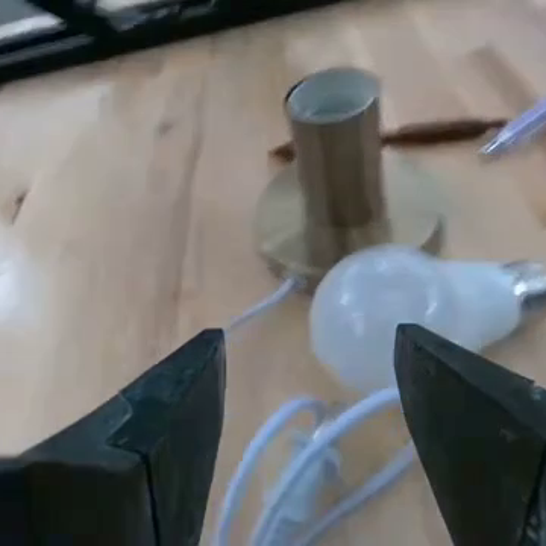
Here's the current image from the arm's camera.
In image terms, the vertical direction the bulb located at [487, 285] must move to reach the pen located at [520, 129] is up.
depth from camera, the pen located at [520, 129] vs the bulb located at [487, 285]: farther
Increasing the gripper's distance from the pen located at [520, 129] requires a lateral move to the left.
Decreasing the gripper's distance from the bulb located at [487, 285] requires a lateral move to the right.
